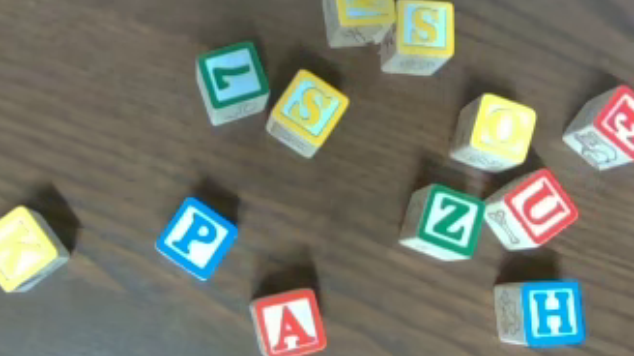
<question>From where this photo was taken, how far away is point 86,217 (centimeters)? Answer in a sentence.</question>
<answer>Point 86,217 sits 31.7 cm from the camera.</answer>
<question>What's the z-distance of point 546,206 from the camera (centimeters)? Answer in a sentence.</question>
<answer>The depth of point 546,206 is 33.1 cm.</answer>
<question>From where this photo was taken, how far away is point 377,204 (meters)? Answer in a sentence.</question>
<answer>Seen from the camera, point 377,204 lies at a depth of 0.347 m.</answer>
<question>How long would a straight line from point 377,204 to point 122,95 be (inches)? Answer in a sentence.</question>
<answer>As the crow flies, point 377,204 to point 122,95 is 5.9 in.</answer>
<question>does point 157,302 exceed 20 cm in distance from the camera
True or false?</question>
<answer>True.</answer>
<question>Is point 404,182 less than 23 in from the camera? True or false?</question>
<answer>True.</answer>
